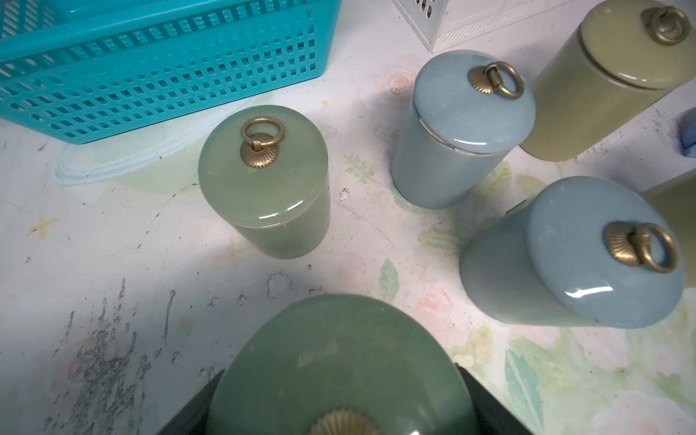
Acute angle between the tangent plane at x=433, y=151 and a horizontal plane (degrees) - 89 deg
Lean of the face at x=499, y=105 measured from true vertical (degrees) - 78 deg
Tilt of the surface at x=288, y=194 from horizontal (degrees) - 21 deg
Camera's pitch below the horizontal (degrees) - 68 deg
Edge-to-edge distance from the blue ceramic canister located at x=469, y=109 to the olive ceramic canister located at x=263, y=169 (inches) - 2.4 in
